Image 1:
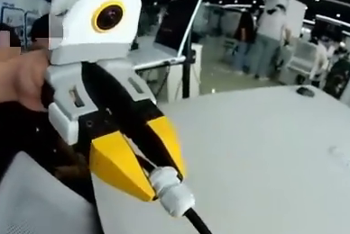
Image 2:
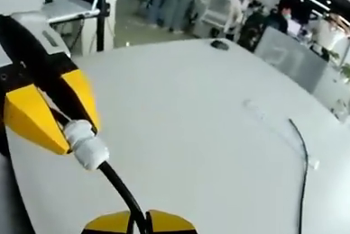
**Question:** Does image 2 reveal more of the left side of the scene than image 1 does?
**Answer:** no

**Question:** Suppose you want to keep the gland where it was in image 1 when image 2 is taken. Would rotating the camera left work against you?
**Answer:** no

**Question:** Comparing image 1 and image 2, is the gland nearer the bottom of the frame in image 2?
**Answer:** no

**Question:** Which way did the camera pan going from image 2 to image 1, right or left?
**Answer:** left

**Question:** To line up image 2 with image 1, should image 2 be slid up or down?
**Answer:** down

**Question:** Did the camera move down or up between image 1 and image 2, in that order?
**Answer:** down

